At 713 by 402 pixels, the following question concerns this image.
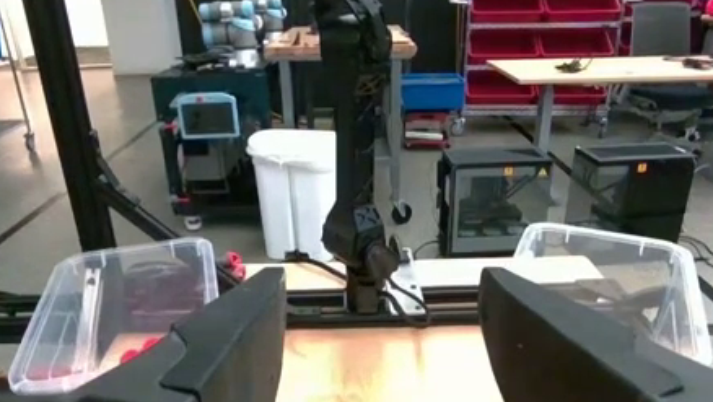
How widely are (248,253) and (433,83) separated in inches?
80.88

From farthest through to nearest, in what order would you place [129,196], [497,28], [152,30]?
[152,30]
[497,28]
[129,196]

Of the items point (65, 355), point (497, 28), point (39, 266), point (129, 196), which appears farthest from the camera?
point (497, 28)

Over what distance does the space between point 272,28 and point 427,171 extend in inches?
54.37

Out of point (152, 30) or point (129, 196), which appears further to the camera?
point (152, 30)

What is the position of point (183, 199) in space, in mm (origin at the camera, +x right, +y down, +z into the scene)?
(-995, -10, 2975)

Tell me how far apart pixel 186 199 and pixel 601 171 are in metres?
2.160

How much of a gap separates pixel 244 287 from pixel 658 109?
13.492 feet

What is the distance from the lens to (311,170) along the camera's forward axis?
2.314 metres

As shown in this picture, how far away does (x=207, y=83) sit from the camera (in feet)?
8.645

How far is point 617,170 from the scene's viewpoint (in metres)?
2.385

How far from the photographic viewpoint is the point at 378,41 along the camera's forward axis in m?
0.605

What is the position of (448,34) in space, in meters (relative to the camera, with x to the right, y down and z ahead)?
(0.789, -1.434, 4.556)

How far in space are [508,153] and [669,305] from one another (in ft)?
6.425

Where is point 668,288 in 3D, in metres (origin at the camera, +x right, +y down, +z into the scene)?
(0.379, 0.107, 0.652)

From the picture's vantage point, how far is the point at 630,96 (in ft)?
12.339

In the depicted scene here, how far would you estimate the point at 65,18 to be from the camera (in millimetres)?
585

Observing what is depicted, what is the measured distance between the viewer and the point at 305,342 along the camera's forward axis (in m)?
0.722

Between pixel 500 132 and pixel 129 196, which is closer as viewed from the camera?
pixel 129 196

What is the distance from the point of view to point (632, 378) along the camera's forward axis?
0.211ft

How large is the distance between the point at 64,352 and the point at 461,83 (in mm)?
3684

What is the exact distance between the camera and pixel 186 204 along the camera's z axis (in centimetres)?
296.7

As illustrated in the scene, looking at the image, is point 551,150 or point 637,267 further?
point 551,150
